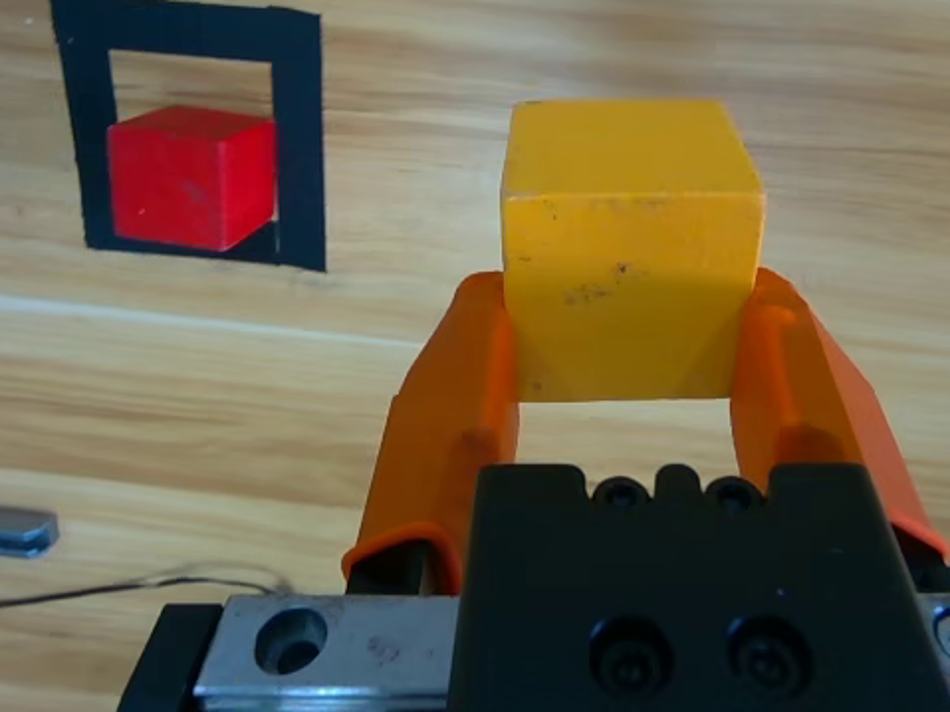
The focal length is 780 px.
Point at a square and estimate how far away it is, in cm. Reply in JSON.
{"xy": [294, 137], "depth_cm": 29.6}
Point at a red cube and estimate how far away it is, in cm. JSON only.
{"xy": [191, 175], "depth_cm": 26.3}
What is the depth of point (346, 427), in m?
0.34
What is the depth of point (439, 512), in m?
0.09
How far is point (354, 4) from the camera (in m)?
0.28
